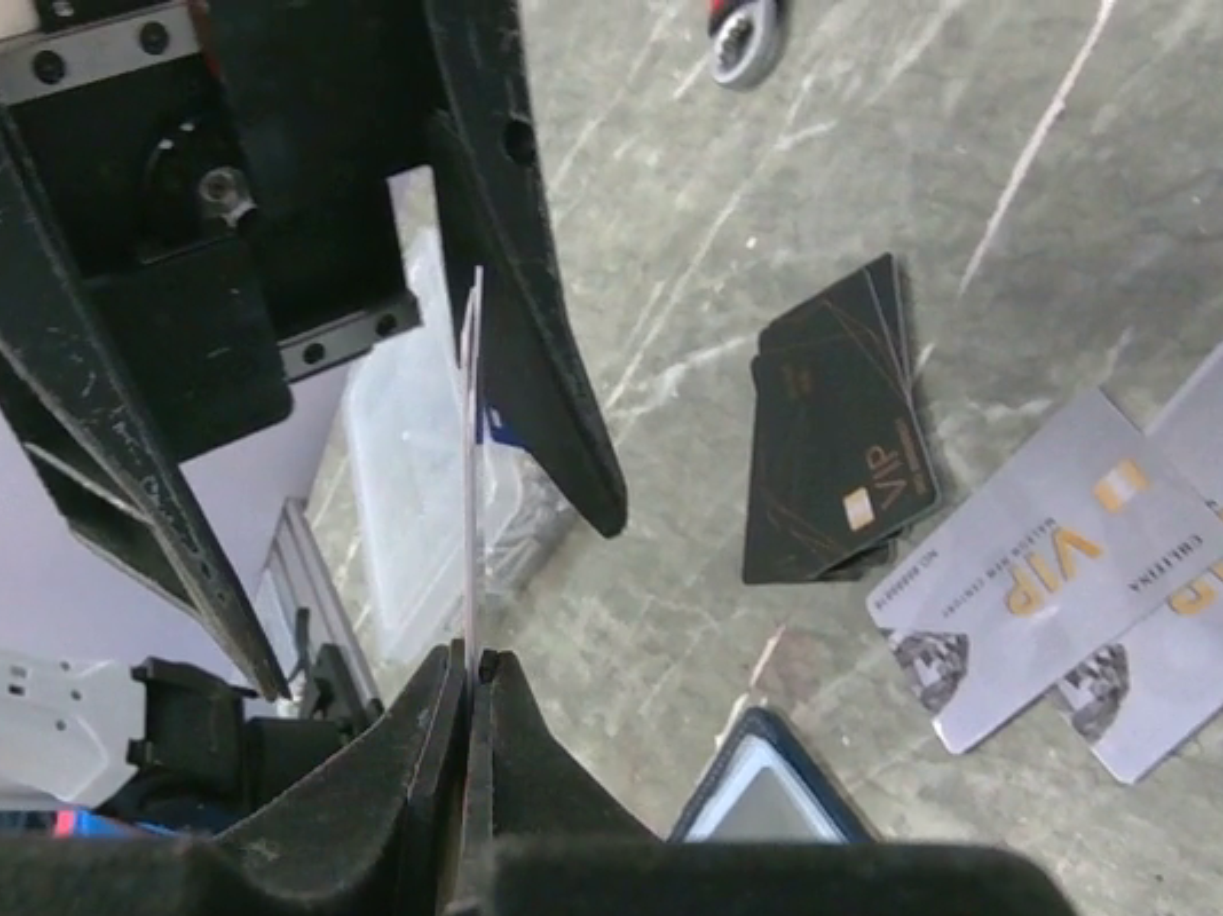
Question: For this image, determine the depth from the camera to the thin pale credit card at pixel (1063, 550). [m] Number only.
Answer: 0.24

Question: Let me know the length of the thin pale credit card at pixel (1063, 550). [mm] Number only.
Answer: 83

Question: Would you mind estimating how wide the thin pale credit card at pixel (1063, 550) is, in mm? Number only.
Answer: 52

